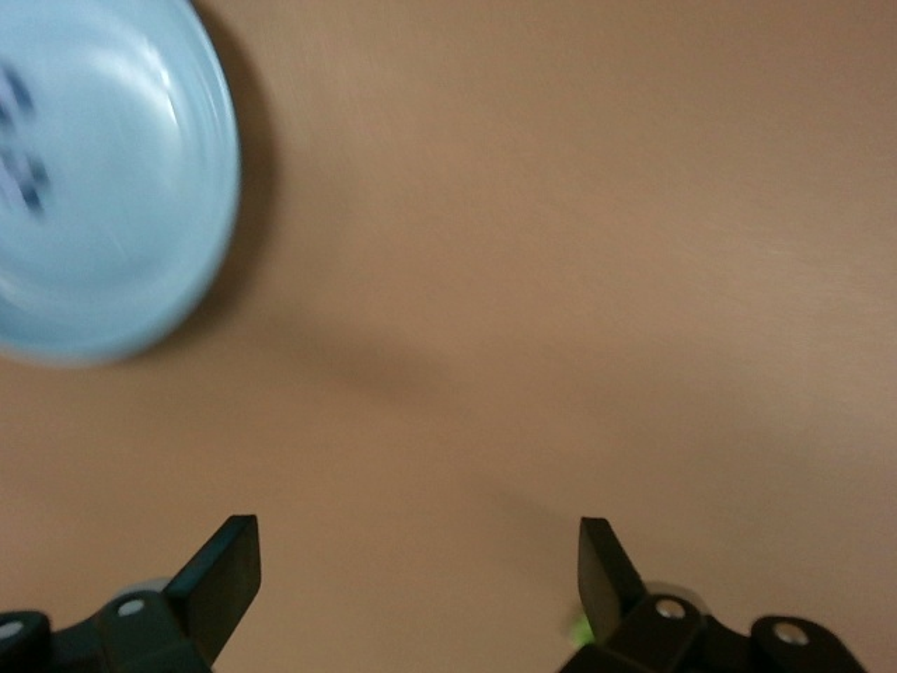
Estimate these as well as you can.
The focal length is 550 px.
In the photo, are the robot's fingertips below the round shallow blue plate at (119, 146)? Yes.
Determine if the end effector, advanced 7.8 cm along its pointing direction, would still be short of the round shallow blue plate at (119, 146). Yes.
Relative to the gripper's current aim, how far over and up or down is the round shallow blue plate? Needs 15.2 cm to the left and 14.9 cm up to point at the round shallow blue plate.
